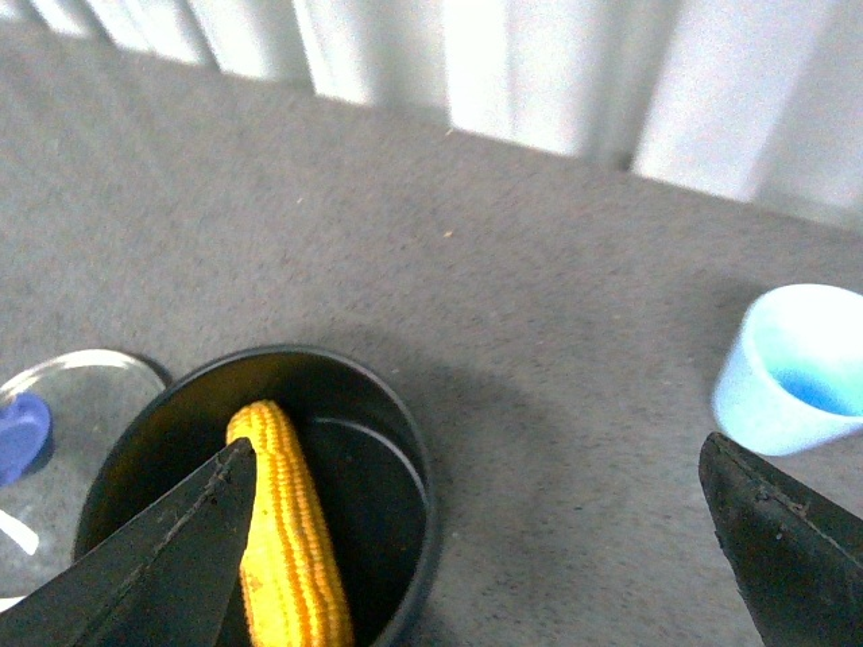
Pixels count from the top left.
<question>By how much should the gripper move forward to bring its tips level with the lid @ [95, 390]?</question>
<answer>Still 23.5 centimetres.</answer>
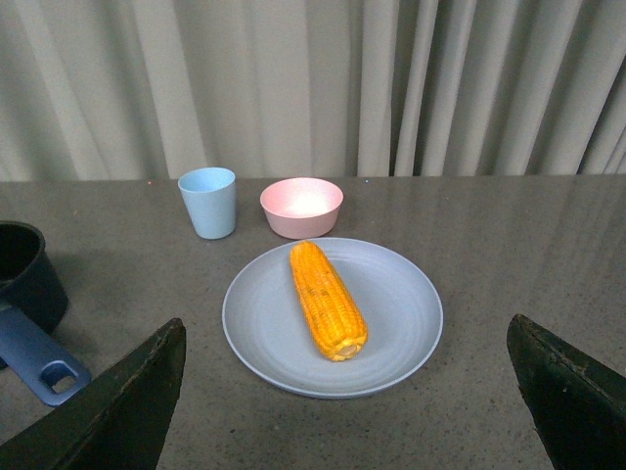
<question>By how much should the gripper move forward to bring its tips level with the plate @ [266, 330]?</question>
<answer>Still 22.3 centimetres.</answer>
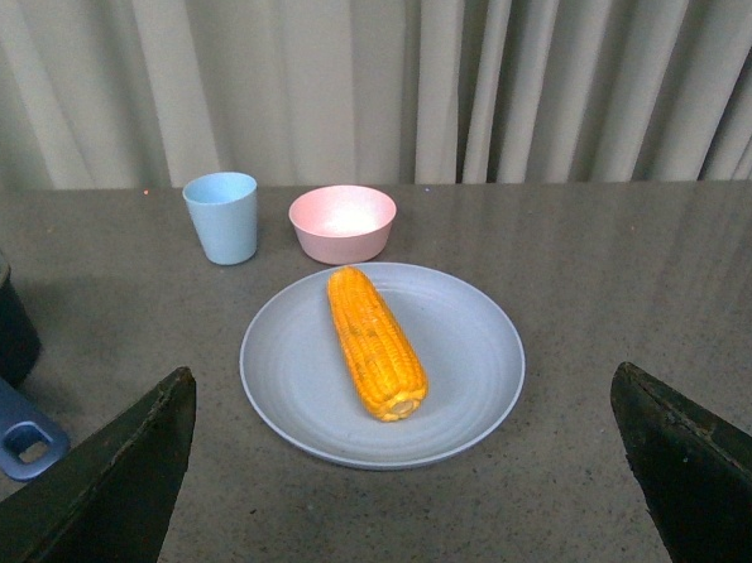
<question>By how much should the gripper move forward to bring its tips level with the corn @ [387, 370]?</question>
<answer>Still 19.5 centimetres.</answer>
